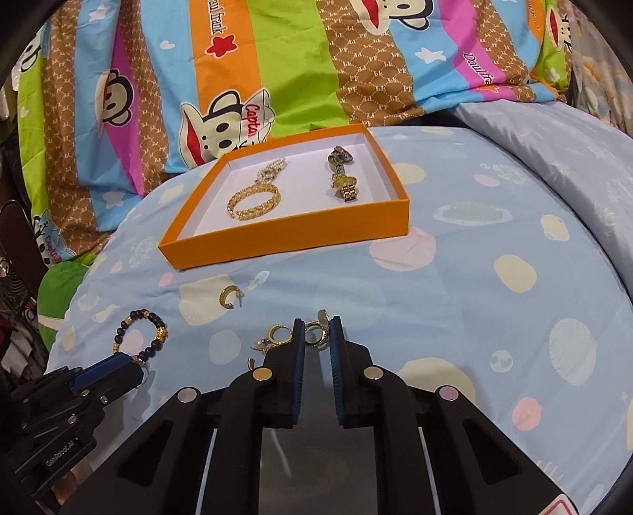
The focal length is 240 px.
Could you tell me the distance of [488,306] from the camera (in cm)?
11.8

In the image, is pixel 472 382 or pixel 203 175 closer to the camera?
pixel 472 382

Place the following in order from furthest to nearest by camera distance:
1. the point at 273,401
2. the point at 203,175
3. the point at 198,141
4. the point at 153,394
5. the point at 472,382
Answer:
the point at 198,141, the point at 203,175, the point at 153,394, the point at 472,382, the point at 273,401

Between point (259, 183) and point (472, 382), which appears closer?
point (472, 382)

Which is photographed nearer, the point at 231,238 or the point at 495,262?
the point at 495,262

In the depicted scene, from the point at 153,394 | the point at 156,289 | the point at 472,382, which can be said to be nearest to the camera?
the point at 472,382

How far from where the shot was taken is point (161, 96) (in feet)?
1.218

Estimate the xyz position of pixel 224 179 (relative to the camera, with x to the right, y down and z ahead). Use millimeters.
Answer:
(-132, -122, 311)

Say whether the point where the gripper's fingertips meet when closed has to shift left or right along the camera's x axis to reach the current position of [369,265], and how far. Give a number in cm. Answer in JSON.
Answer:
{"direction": "right", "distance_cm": 3.3}

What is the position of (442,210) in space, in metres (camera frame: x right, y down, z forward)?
(0.104, -0.047, 0.182)

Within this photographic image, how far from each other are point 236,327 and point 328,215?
0.096 metres

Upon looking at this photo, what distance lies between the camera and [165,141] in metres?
0.431

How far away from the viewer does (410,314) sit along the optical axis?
0.129 m

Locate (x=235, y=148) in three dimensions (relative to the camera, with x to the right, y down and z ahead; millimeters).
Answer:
(-159, -226, 410)

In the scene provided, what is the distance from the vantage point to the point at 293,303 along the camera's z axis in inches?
6.00

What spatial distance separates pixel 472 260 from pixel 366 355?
0.108 m

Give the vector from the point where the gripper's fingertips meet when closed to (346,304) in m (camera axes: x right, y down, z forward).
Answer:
(0.016, -0.014, 0.015)

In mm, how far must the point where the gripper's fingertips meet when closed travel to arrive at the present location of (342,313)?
19

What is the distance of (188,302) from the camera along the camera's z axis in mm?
173

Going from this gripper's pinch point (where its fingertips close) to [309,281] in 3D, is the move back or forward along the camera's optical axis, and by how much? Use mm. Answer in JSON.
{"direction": "forward", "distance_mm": 31}

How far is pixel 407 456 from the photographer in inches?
1.68

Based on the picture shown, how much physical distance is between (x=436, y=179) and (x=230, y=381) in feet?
0.809

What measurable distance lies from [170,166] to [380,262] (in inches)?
19.98

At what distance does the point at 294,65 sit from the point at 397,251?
1.396 feet

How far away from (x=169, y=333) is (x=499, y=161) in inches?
15.41

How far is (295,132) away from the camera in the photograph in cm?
39.9

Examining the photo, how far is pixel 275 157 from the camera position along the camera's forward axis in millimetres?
322
